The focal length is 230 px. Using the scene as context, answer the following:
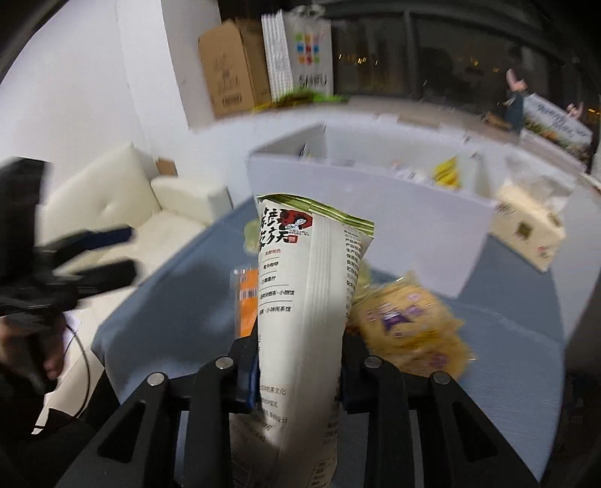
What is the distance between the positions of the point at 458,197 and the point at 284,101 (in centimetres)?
61.7

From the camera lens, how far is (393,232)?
0.21 metres

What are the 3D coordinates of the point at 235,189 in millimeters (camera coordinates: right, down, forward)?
(-223, -260, 807)

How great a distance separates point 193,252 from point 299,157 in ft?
0.74

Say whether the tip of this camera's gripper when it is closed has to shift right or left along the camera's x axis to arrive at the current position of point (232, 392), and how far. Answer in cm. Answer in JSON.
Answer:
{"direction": "left", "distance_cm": 2.3}

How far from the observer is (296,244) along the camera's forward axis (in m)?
0.10

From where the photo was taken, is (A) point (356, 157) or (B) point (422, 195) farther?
(A) point (356, 157)

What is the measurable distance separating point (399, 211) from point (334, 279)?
5.12 inches

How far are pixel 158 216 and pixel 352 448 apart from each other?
1247mm

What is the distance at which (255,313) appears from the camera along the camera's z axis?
217 mm

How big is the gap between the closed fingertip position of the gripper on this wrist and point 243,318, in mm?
104

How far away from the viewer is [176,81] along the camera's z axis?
583 millimetres

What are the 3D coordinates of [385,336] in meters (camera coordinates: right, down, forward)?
(0.068, 0.058, 0.159)

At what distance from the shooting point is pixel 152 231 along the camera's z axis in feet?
3.05

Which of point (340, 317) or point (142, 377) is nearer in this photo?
point (340, 317)

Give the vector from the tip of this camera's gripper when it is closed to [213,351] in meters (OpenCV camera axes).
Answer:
(-0.082, 0.054, 0.074)

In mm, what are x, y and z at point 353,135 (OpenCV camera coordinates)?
(101, -217, 353)

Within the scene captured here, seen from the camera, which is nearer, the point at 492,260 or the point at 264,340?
the point at 264,340

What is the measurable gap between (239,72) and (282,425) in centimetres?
90.9

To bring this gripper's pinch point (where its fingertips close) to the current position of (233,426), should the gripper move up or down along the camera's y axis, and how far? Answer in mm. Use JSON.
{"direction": "down", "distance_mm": 31}

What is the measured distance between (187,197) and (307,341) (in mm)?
965

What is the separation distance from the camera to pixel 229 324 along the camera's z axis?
0.23 m

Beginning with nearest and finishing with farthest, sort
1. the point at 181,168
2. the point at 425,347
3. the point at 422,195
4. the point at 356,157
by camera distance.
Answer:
the point at 425,347
the point at 422,195
the point at 356,157
the point at 181,168

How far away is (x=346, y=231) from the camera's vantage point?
11.2cm

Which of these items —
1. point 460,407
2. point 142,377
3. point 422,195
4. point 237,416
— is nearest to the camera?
point 460,407

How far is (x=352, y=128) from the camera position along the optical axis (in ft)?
1.14

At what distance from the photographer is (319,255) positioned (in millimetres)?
98
